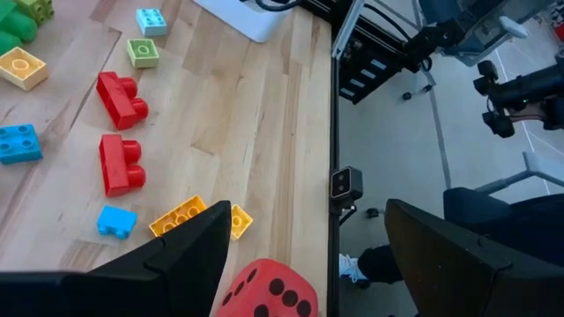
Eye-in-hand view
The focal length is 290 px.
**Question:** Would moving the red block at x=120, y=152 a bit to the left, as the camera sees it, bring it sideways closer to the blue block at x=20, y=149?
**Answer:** yes

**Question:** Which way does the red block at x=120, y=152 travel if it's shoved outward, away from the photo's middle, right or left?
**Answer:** left

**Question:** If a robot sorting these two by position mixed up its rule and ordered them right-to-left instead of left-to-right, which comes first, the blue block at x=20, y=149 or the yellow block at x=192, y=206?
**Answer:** the yellow block

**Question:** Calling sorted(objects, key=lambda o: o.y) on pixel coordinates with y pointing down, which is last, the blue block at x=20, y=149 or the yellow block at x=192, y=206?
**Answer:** the yellow block

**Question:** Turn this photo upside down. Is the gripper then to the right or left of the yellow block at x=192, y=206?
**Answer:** left

